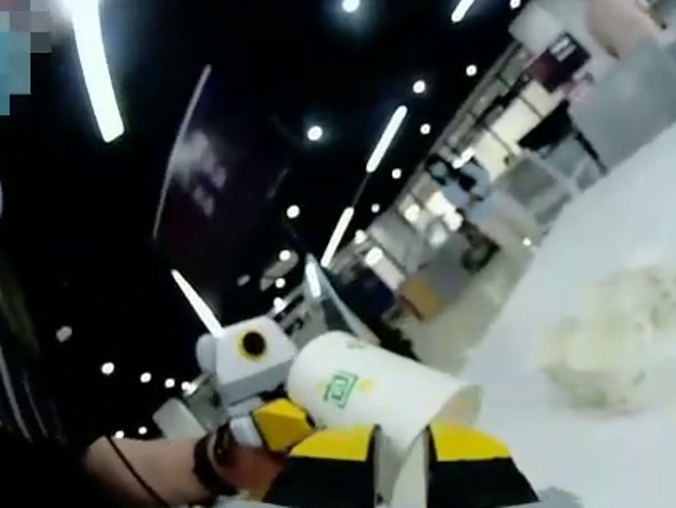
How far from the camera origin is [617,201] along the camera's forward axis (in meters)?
0.61

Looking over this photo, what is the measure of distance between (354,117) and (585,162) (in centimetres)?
301.8

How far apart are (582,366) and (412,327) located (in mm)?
6153

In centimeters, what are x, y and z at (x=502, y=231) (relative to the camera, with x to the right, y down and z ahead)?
(153.0, -22.7, 292.9)

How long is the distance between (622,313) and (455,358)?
10.572 feet

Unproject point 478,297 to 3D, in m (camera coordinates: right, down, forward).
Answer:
(1.855, 0.571, 4.228)

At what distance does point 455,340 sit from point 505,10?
474.4 centimetres

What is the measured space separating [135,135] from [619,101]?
293.4cm

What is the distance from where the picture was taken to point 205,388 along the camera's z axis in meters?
6.18

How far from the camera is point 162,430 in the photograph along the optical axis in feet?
17.59

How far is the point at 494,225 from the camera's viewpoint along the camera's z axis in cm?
294.5

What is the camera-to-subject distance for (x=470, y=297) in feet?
15.03

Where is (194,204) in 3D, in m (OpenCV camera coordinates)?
(-0.364, -0.126, 0.800)

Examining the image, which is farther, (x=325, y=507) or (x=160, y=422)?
(x=160, y=422)

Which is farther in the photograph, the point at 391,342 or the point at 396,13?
the point at 396,13

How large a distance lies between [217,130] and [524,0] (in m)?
5.41

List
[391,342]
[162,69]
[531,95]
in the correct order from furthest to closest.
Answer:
[531,95] > [162,69] > [391,342]

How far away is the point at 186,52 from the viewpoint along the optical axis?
6.485ft

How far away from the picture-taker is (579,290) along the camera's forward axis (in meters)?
0.49

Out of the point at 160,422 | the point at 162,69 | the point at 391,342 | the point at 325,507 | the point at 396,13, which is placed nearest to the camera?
the point at 325,507

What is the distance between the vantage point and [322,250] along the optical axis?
21.595 feet

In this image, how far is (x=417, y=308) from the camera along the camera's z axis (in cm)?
545.6

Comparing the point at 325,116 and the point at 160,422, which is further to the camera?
the point at 160,422
